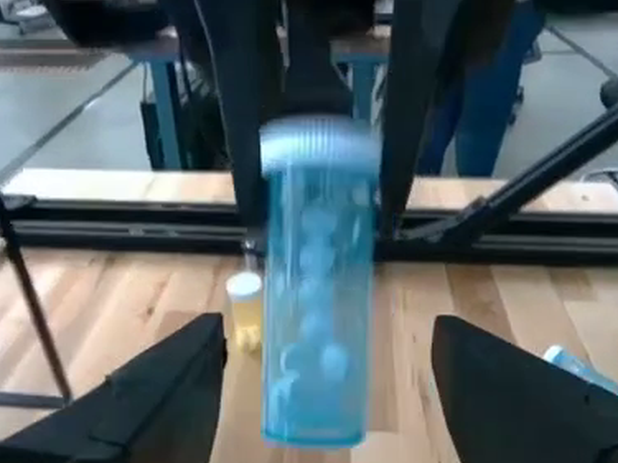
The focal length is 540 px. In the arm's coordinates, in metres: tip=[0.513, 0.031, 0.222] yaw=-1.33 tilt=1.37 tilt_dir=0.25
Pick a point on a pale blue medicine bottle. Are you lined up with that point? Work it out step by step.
Pale blue medicine bottle: pixel (313, 284)
Going straight down, the gripper lands at: (339, 384)
Gap right in the picture ≈ -0.005 m
Gap up in the picture ≈ 0.014 m
Picture right, in the arm's axes = (cos(yaw), sin(yaw)) = (cos(-1.33), sin(-1.33)) = (0.238, -0.971)
Picture up, in the arm's axes = (-sin(yaw), cos(yaw)) = (0.971, 0.238)
Move = gap right × picture right + gap up × picture up = -0.005 × (0.238, -0.971) + 0.014 × (0.971, 0.238) = (0.012, 0.008) m
Goal = tip + move = (0.513, 0.031) + (0.012, 0.008) = (0.525, 0.039) m
Length of the move = √(0.012² + 0.008²) = 0.014 m
Lined up (within 0.02 m)? 0.014 < 0.02, so yes
